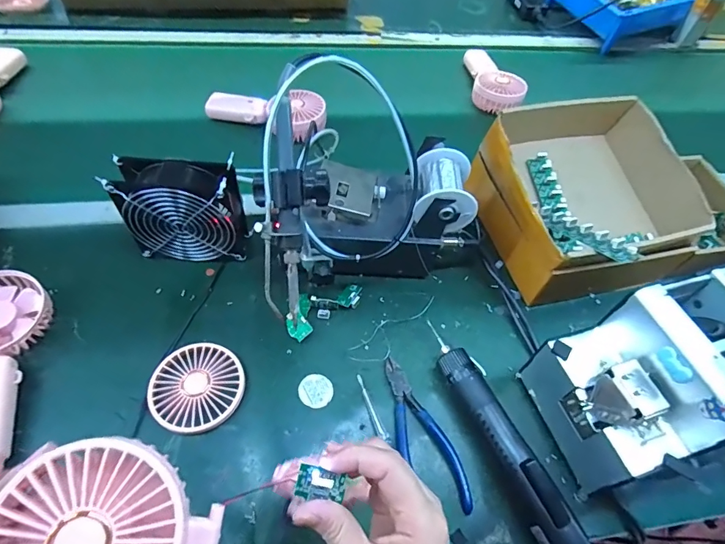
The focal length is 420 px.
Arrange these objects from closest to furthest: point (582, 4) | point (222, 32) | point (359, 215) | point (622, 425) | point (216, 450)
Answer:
point (622, 425) → point (216, 450) → point (359, 215) → point (222, 32) → point (582, 4)

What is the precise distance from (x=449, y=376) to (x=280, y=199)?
9.45 inches

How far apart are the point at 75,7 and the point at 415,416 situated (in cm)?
89.7

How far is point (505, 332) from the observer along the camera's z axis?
490mm

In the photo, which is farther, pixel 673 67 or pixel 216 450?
pixel 673 67

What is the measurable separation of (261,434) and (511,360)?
0.275 m

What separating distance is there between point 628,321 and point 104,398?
1.627 feet

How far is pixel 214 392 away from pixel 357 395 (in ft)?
0.460

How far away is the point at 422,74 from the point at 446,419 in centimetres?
69.5

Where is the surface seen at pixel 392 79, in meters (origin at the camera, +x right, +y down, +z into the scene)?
(0.060, -0.384, 0.845)

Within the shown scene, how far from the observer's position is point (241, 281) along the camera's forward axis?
491mm

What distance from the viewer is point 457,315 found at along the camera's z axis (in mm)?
497

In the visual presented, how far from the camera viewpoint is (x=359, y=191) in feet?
1.544

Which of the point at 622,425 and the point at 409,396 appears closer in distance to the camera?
the point at 622,425

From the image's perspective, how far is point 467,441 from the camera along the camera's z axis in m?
0.420

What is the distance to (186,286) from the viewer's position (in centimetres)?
48.8

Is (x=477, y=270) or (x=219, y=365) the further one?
(x=477, y=270)

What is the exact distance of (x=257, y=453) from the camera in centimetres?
39.1

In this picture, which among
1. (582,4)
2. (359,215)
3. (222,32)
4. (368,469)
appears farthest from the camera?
(582,4)

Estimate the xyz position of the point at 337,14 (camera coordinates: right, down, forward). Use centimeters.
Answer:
(-5.3, -53.4, 88.1)

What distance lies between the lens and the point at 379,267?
0.516m

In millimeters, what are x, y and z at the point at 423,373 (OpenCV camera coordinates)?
(65, 109, 455)

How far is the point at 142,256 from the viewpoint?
49.9cm
